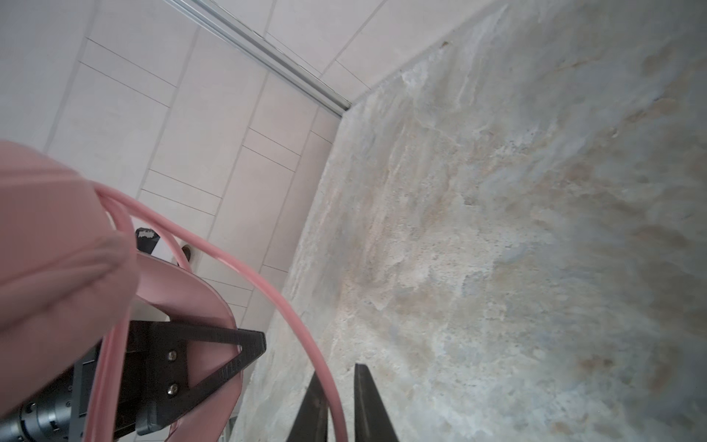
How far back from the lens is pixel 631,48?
about 145 millimetres
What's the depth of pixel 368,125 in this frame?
about 414 millimetres
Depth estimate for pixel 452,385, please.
about 171 millimetres
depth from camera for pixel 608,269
about 124 millimetres
